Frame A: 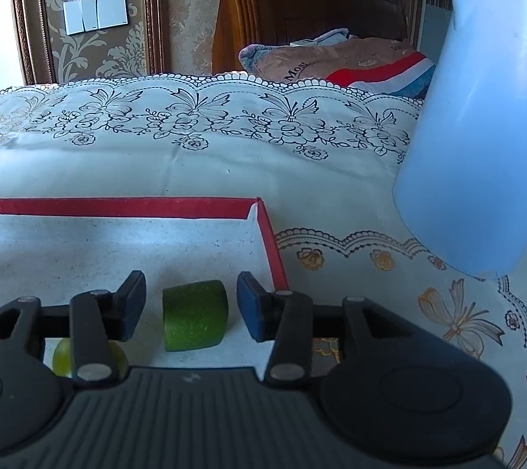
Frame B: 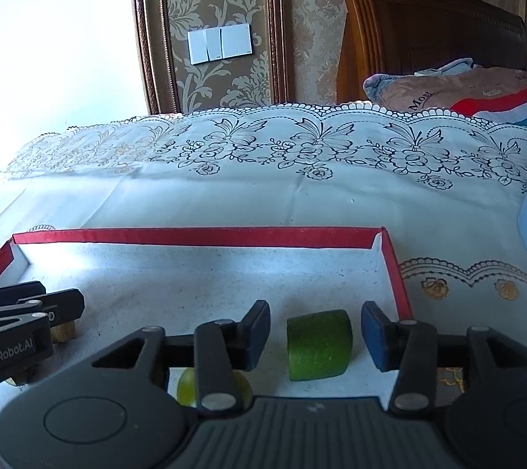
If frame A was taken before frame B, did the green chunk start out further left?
Yes.
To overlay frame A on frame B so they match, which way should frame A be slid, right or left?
Right.
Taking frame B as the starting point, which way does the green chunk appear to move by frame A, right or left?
Left.
